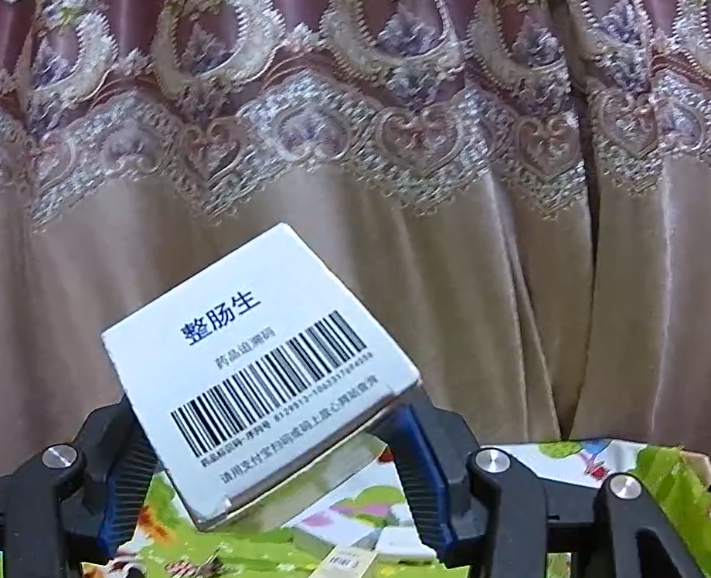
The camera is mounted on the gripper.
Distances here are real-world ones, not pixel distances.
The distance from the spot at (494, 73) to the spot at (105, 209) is 0.64 metres.
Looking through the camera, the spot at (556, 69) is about 0.59 metres away.
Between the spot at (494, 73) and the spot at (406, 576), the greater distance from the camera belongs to the spot at (494, 73).
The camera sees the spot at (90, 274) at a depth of 0.64 metres.
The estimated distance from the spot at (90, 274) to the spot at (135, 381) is 0.67 metres.
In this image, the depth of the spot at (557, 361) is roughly 0.73 metres.
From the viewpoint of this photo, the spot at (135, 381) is 0.07 metres away.
